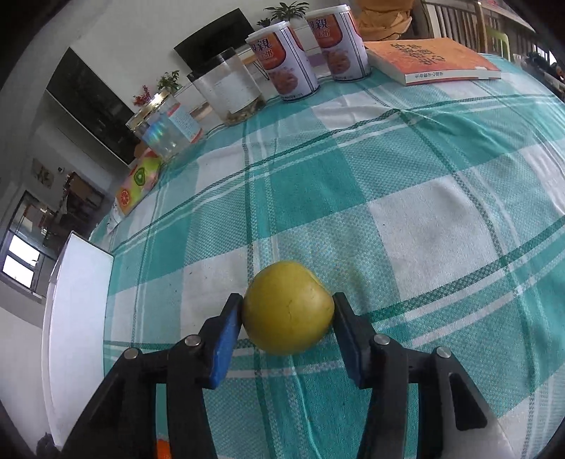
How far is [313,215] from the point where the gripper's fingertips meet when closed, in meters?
0.069

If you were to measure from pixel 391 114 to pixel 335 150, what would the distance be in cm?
8.0

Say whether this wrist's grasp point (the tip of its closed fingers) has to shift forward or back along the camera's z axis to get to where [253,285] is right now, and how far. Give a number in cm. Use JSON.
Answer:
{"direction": "back", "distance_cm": 2.1}

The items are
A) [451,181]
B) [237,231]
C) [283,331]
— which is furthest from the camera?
[237,231]

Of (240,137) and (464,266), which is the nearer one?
(464,266)

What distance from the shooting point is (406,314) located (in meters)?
0.105

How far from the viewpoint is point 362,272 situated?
12.8 centimetres

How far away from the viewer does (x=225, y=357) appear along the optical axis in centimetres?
7.9

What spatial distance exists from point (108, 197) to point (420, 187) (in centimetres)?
413.9

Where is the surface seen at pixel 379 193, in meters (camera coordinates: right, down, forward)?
(0.068, -0.036, 0.146)

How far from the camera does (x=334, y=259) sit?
0.459 feet

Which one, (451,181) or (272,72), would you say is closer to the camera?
(451,181)

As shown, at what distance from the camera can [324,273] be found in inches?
5.48

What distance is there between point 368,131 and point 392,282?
5.72 inches

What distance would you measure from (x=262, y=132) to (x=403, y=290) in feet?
0.784

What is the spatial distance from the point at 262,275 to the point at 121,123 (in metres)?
3.343

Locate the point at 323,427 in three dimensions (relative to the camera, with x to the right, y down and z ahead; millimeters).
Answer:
(22, 108, 92)

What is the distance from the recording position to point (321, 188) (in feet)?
0.564

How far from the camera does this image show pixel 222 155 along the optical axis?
10.51 inches

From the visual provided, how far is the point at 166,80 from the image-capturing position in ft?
5.756

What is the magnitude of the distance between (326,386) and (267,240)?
114 millimetres

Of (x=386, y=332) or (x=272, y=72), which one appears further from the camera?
(x=272, y=72)

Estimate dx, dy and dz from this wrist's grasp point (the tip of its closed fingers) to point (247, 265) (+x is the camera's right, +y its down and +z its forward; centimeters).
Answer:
(-3.2, -1.9, 3.9)

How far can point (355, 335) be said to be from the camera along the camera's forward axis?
0.079m

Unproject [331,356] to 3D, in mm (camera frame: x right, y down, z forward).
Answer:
(26, 66, 112)

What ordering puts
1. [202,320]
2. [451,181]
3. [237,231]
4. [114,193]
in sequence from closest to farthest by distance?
1. [451,181]
2. [202,320]
3. [237,231]
4. [114,193]

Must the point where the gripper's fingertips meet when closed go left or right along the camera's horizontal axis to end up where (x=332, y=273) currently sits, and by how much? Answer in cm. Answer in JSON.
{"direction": "right", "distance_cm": 2.9}
